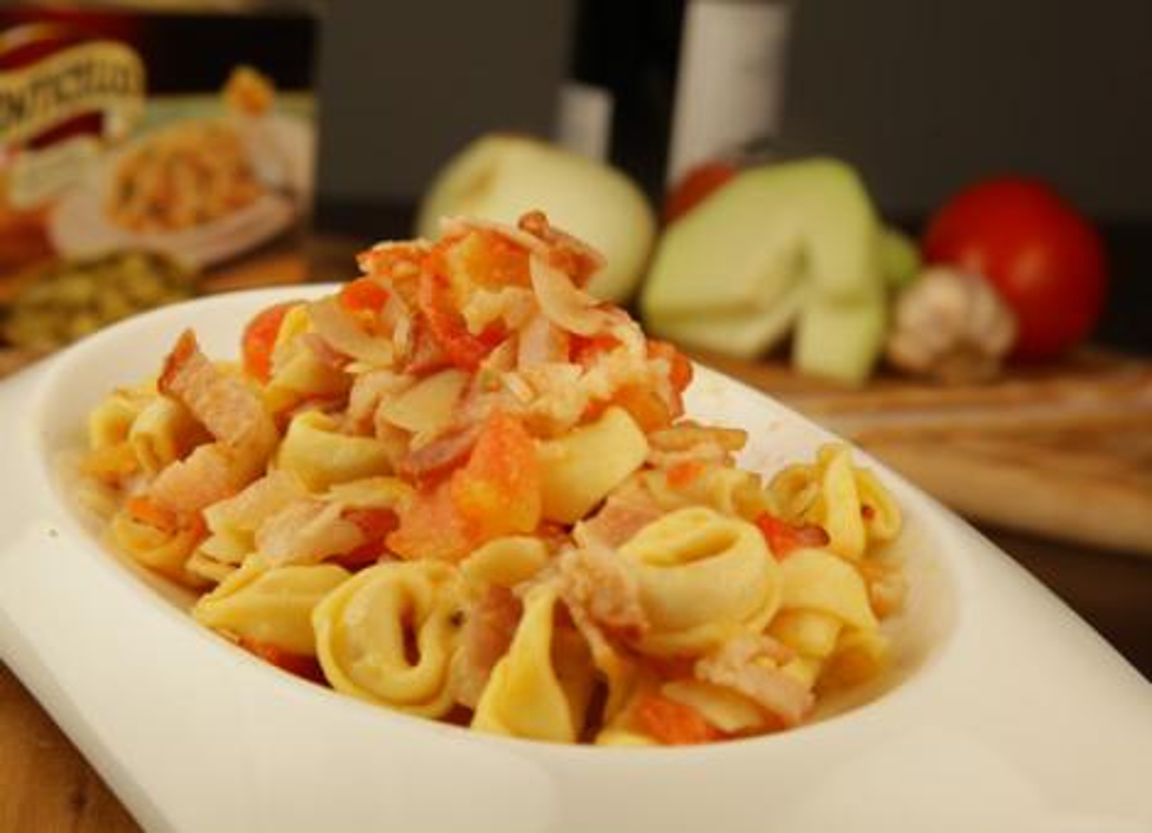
What's the distance from my viewpoint to the pasta dish @ x=496, y=508?
(A) 42.2 in
(B) 7.4 in
(C) 23.7 in
(D) 13.3 in
C
Identify the one closer to the camera: the whole red tomato or the tortellini pasta @ x=393, y=635.
(A) the whole red tomato
(B) the tortellini pasta
B
Compared with point x=927, y=336, is the diced tomato piece @ x=501, y=481 farther from the camera?
(A) No
(B) Yes
A
Guess how far point x=562, y=621 is from the lens.
(A) 23.1 in
(B) 34.6 in
(C) 15.4 in
A
is point x=476, y=687 closer than 10 in to the camera
(A) Yes
(B) No
B
Where along the depth axis is point x=295, y=635, counting from the camera?
(A) 24.1 in
(B) 51.5 in
(C) 110.3 in
(D) 11.3 in
A
